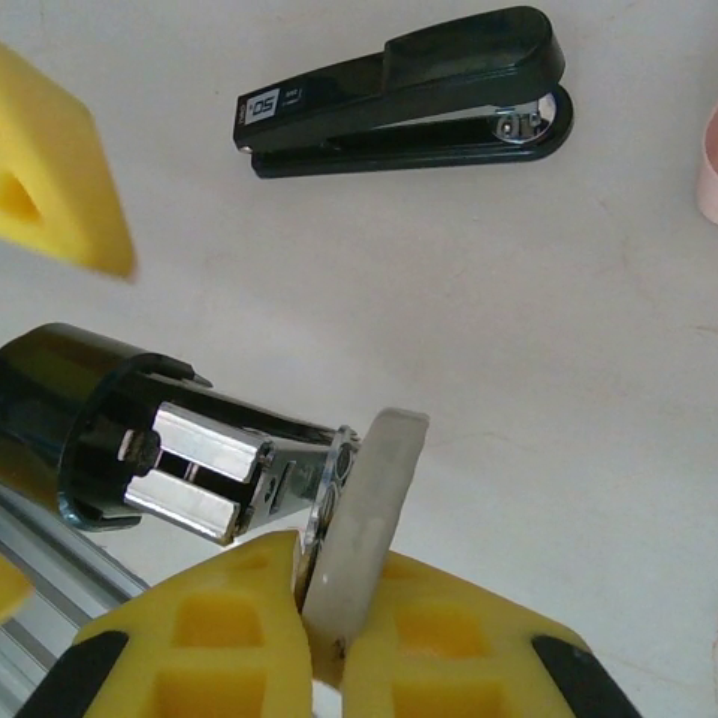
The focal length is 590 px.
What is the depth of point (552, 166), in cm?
25.5
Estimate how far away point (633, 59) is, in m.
0.250
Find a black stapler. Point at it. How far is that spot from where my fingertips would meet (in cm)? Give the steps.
Where the fingertips would meet: pixel (328, 569), depth ≈ 9.4 cm
Black stapler: pixel (464, 90), depth ≈ 22.2 cm
Ahead = object depth - fingertip depth = 22.2 - 9.4 = 12.8 cm
Right of the fingertips ≈ 5.3 cm
Down from the fingertips ≈ -13.6 cm
Total distance = √(ahead² + right² + down²) = √(12.8² + 5.3² + (-13.6)²) = 19.4 cm
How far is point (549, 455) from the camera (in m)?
0.238
